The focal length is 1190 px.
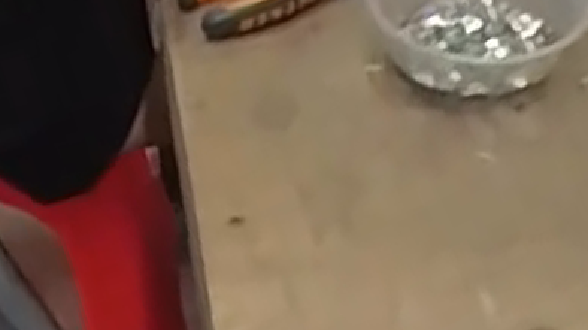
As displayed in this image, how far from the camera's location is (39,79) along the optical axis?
86.3cm

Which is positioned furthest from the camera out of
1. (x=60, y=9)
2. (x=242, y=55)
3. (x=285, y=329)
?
(x=60, y=9)

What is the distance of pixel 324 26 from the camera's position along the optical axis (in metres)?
0.671

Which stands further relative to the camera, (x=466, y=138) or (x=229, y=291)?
(x=466, y=138)

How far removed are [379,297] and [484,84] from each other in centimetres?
14.3

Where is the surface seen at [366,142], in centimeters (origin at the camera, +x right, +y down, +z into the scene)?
(3.6, -1.1, 59.5)

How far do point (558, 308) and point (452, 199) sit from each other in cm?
8.2

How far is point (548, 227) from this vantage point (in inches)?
21.78

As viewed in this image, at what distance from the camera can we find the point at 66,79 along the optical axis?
868 mm

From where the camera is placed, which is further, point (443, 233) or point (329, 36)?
point (329, 36)

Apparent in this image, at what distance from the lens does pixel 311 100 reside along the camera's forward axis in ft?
2.038

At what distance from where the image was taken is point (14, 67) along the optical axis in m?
0.853

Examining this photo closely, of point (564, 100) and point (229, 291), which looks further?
point (564, 100)

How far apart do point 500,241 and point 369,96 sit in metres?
0.115

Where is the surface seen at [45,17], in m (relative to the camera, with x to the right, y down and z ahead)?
(-0.177, -0.105, 0.837)

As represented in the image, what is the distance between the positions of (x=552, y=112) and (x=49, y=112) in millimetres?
420

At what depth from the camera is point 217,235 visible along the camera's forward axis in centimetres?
55.0

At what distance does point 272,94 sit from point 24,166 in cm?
39.7

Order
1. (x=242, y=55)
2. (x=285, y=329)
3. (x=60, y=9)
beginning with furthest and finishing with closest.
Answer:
(x=60, y=9) → (x=242, y=55) → (x=285, y=329)

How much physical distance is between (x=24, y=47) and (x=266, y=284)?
38.6 centimetres

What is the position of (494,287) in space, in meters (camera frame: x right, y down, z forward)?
(0.089, 0.054, 0.530)

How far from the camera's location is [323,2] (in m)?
0.678

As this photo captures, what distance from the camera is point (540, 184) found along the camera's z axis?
57.9 centimetres
